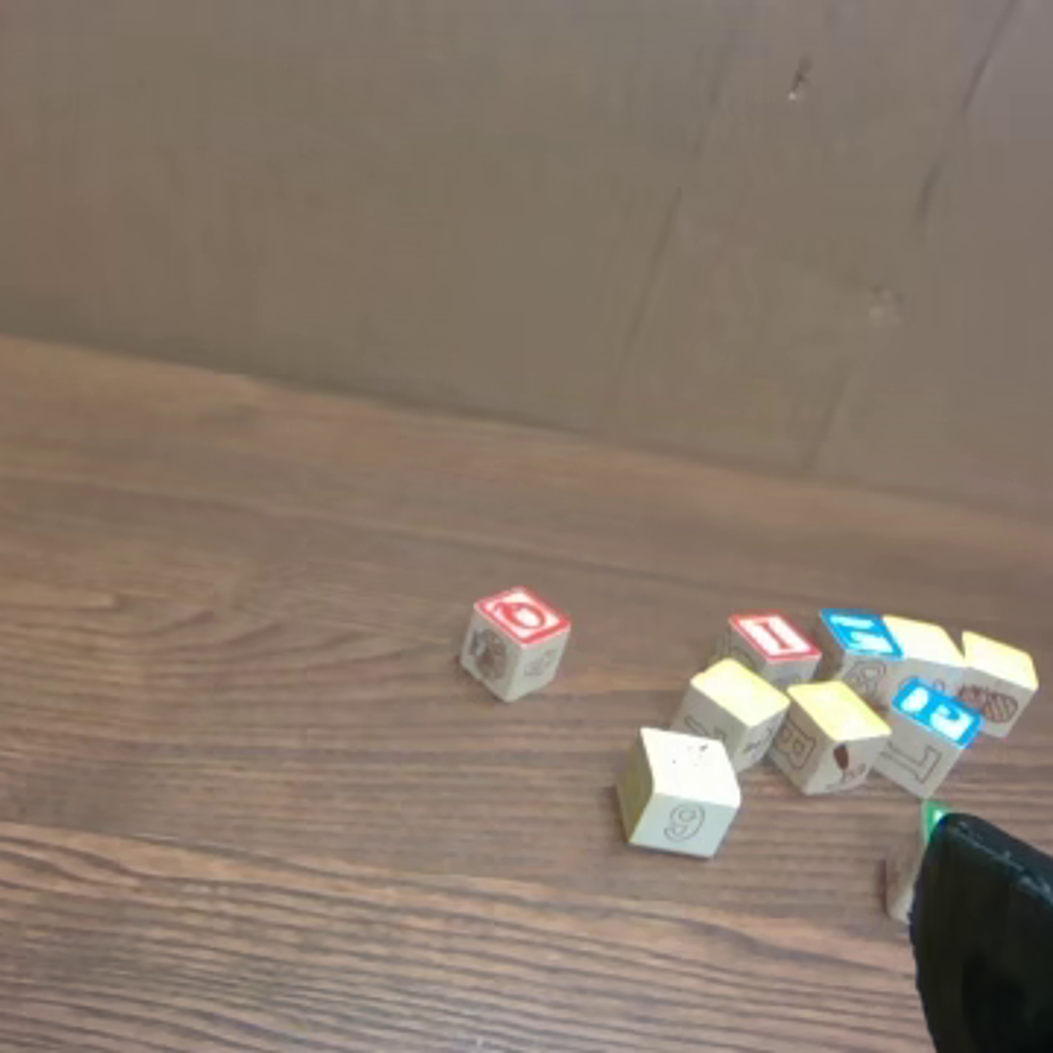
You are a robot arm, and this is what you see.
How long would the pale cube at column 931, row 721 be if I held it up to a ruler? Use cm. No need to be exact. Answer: 4 cm.
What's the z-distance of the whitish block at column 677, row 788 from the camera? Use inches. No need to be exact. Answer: 12 in.
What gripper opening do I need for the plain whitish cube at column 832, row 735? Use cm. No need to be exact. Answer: 4 cm.
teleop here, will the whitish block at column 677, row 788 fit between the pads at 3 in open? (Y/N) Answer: Y.
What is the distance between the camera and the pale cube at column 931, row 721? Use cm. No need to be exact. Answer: 37 cm.
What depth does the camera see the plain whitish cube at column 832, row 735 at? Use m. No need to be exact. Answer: 0.35 m.
